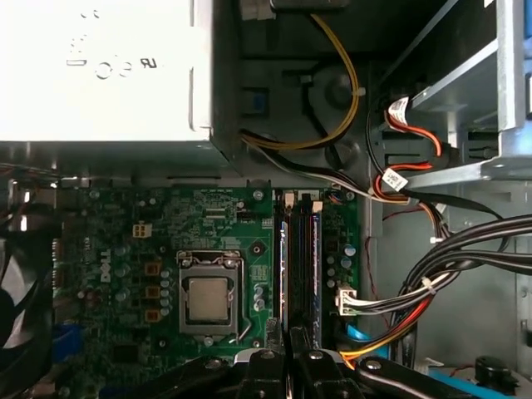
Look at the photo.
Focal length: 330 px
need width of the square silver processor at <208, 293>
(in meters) 0.030 m wide.
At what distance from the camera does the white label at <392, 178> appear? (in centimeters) That's 19.3 cm.
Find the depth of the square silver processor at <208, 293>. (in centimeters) The camera is 25.5 cm from the square silver processor at <208, 293>.
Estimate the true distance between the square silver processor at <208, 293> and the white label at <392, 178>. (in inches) Around 6.2 in.
